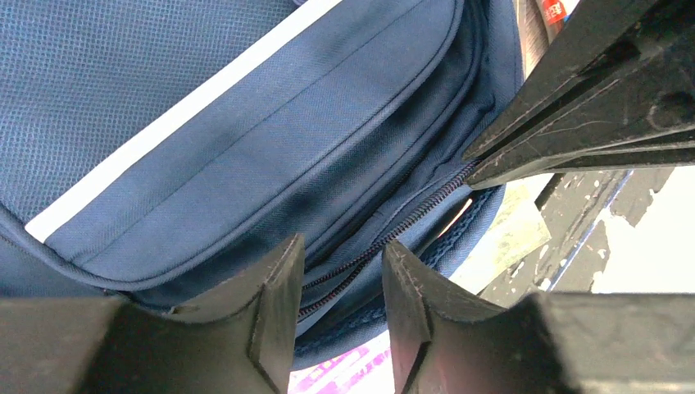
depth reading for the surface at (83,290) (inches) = 6.3
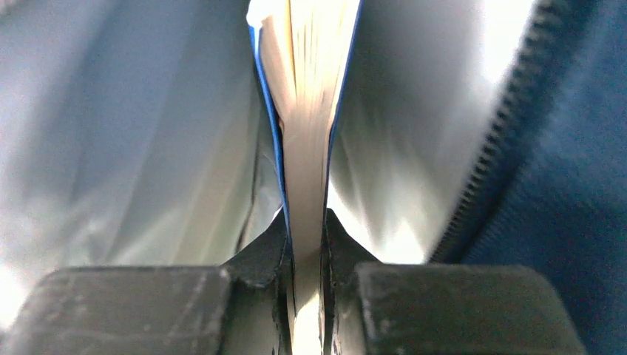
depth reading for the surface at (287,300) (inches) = 3.6
